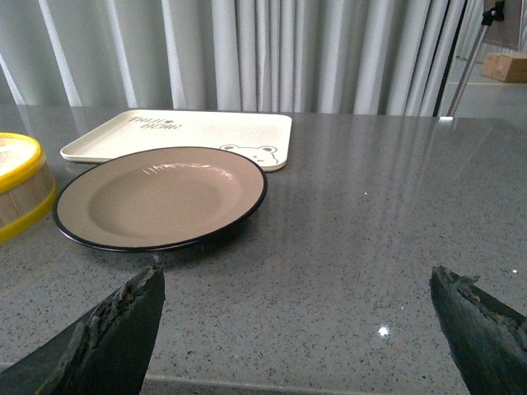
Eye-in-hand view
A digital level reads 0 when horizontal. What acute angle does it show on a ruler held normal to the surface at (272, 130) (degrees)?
89 degrees.
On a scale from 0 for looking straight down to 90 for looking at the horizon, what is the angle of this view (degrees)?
60 degrees.
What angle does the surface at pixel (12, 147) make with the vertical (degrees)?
43 degrees.
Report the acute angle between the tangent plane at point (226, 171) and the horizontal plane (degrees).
37 degrees.
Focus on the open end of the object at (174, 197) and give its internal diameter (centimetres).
20.4 cm.
